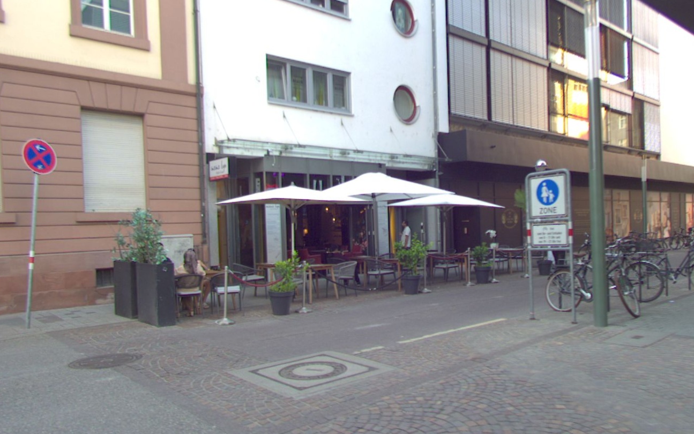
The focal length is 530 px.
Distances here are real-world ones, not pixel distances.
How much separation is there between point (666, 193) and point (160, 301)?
32839 millimetres

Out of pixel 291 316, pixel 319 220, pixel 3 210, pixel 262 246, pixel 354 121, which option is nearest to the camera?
pixel 291 316

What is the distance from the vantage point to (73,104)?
11507 millimetres

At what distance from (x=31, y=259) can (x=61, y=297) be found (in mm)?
931

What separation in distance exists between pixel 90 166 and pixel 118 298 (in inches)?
111

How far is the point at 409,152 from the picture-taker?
17.8 metres

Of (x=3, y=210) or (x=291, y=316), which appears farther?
(x=3, y=210)

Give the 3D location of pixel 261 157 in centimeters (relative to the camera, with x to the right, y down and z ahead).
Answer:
(-223, -153, 1442)

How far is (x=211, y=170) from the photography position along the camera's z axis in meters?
13.2

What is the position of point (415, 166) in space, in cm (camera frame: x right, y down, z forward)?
(234, -166, 1798)

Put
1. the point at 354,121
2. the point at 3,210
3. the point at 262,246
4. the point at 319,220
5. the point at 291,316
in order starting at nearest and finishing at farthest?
the point at 291,316 → the point at 3,210 → the point at 262,246 → the point at 354,121 → the point at 319,220

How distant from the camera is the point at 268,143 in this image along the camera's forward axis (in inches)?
566

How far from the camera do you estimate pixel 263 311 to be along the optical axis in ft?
32.7

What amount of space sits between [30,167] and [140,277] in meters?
2.49

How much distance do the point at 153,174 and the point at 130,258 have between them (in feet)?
9.68

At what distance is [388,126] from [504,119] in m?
6.23

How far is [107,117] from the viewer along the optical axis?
476 inches

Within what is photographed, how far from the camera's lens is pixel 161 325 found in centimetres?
888

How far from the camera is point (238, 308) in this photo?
34.8 ft

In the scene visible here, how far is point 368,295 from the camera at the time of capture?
1191 centimetres

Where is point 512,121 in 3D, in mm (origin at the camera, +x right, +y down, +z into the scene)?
(6688, -3768, 21359)

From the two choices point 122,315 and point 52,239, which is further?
point 52,239

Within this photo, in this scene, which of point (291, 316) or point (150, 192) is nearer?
point (291, 316)
